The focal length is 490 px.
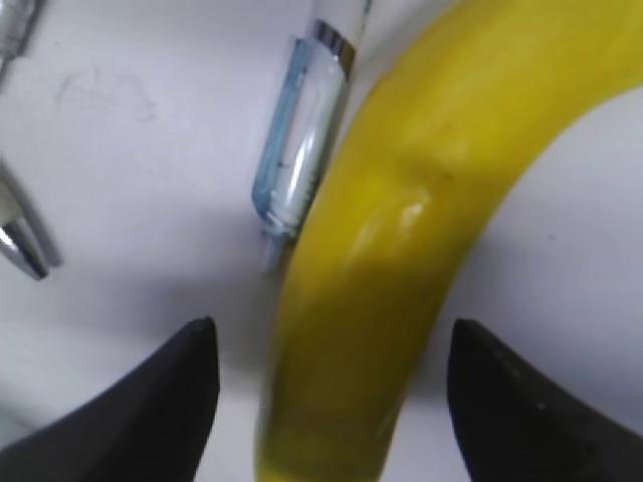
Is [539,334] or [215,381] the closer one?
[215,381]

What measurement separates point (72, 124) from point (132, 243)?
0.111 feet

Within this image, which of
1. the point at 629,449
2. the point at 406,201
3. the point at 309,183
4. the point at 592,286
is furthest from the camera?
the point at 592,286

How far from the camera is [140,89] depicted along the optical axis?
125mm

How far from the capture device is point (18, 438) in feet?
0.448

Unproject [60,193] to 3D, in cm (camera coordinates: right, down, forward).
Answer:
(-6.9, -0.8, 13.1)

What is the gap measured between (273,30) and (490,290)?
9.3 centimetres

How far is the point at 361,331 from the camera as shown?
0.104 metres

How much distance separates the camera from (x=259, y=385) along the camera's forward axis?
5.85 inches

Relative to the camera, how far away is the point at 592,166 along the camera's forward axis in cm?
13.5

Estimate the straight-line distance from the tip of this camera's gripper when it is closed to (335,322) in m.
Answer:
0.020

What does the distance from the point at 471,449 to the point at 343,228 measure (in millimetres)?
54

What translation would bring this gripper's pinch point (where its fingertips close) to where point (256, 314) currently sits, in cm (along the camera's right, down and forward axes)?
(-2.1, -0.5, 2.2)

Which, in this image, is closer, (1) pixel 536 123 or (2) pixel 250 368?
(1) pixel 536 123

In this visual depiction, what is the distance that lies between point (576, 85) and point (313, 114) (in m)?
0.056

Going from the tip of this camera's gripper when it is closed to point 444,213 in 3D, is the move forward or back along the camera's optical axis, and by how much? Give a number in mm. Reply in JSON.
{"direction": "back", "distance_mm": 22}

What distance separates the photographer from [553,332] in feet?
0.485

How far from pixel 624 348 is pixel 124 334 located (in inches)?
5.83

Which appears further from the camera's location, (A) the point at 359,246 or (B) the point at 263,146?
(B) the point at 263,146

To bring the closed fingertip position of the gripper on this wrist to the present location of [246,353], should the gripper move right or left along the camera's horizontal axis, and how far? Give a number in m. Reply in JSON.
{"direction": "left", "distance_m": 0.024}

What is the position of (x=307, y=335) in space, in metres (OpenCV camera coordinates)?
(-0.003, 0.024, 0.106)

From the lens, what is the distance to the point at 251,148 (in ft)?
0.426

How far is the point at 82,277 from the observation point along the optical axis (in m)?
0.137

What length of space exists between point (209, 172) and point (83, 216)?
36mm

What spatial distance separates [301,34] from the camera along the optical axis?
12.3 centimetres

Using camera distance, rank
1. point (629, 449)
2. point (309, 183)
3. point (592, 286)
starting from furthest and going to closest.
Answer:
point (592, 286), point (309, 183), point (629, 449)

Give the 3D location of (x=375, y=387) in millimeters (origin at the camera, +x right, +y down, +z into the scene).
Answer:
(12, 36, 109)
